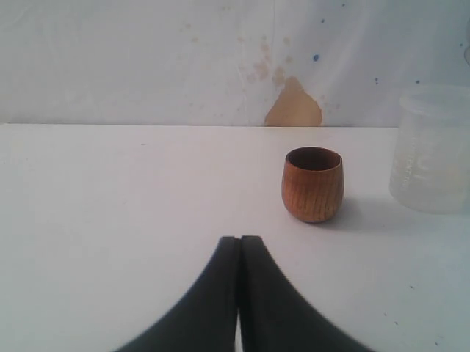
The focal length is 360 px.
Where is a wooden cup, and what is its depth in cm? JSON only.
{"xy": [313, 184], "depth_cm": 41.4}
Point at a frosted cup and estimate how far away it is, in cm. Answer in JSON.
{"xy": [433, 149], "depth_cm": 43.3}
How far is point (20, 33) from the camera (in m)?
0.703
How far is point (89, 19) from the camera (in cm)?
67.6
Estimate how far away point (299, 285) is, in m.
0.362
